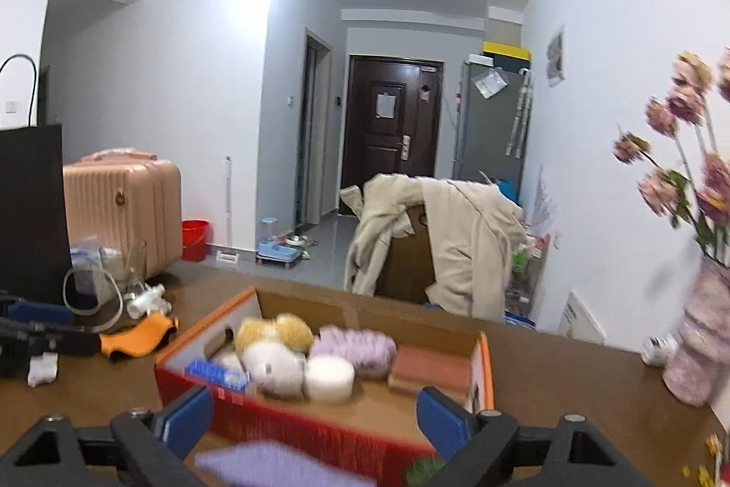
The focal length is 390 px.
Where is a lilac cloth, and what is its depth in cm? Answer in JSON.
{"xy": [371, 351], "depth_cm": 47.4}
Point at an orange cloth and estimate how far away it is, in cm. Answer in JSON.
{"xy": [137, 342], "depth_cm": 51.0}
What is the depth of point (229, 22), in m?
2.383
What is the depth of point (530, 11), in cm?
212.4
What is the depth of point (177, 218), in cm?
73.9
